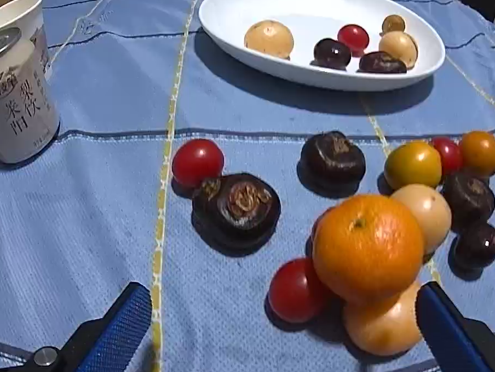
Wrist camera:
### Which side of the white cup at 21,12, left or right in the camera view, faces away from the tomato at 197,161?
left

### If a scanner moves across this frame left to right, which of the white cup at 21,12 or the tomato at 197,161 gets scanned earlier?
the white cup

